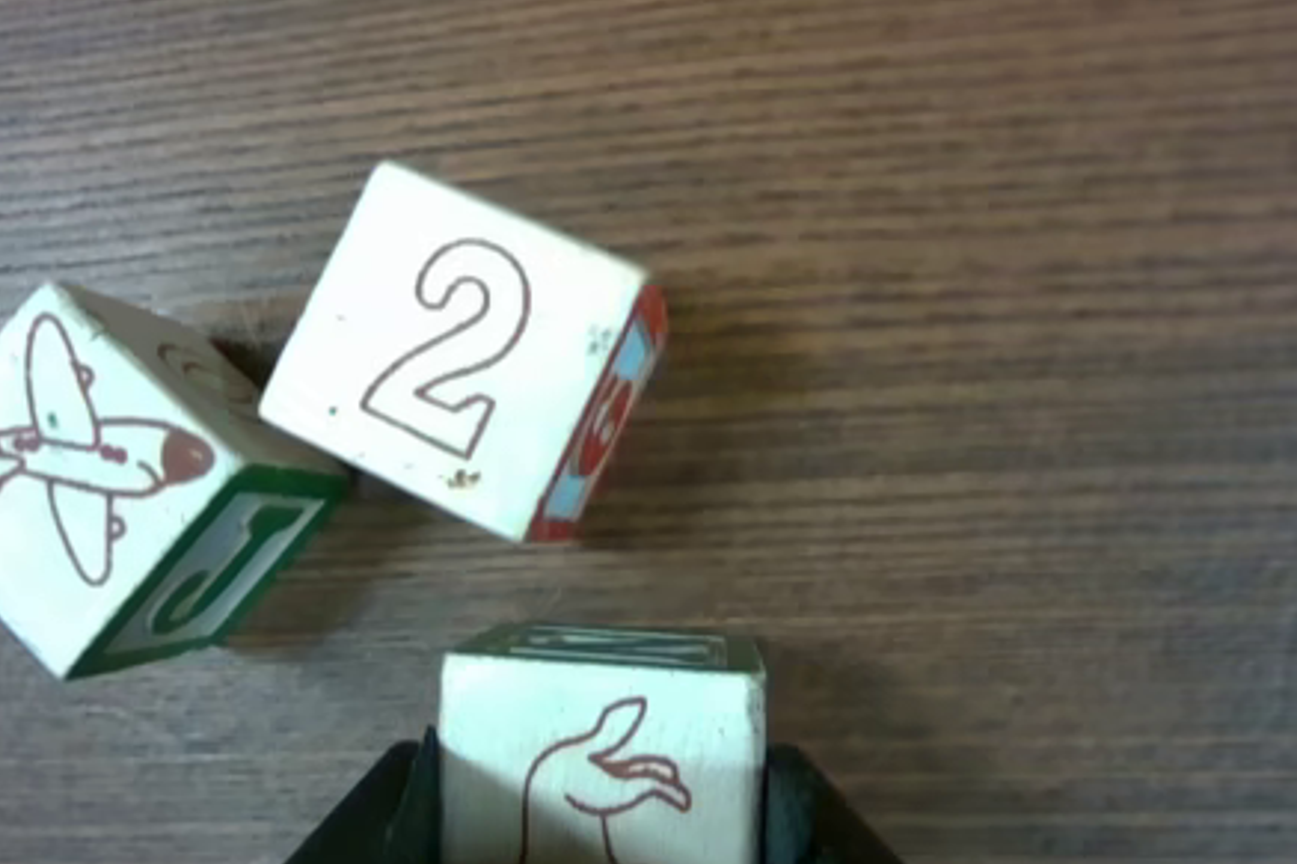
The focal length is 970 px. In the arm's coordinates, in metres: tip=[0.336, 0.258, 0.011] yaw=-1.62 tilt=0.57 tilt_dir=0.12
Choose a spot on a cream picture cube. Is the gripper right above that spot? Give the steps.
Cream picture cube: pixel (603, 720)
Going straight down, the gripper lands at: (597, 790)
Gap right in the picture: about 0.002 m
Gap up in the picture: about 0.009 m
Picture right, in the arm's axes = (cos(yaw), sin(yaw)) = (cos(-1.62), sin(-1.62)) = (-0.049, -0.999)
Picture up, in the arm's axes = (-sin(yaw), cos(yaw)) = (0.999, -0.049)
Move = gap right * picture right + gap up * picture up = 0.002 * (-0.049, -0.999) + 0.009 * (0.999, -0.049) = (0.009, -0.002) m
Goal = tip + move = (0.336, 0.258) + (0.009, -0.002) = (0.345, 0.256) m
Distance to move = sqrt(0.009^2 + (-0.002)^2) = 0.009 m
Lined up (within 0.02 m)? 0.009 < 0.02, so yes
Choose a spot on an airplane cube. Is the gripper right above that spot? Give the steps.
Airplane cube: pixel (96, 482)
Going straight down, the gripper lands at: (597, 790)
Gap right in the picture: about -0.050 m
Gap up in the picture: about 0.031 m
Picture right, in the arm's axes = (cos(yaw), sin(yaw)) = (cos(-1.62), sin(-1.62)) = (-0.049, -0.999)
Picture up, in the arm's axes = (-sin(yaw), cos(yaw)) = (0.999, -0.049)
Move = gap right * picture right + gap up * picture up = -0.050 * (-0.049, -0.999) + 0.031 * (0.999, -0.049) = (0.033, 0.048) m
Goal = tip + move = (0.336, 0.258) + (0.033, 0.048) = (0.369, 0.306) m
Distance to move = sqrt(0.033^2 + 0.048^2) = 0.058 m
Lined up (within 0.02 m)? 0.058 >= 0.02, so no
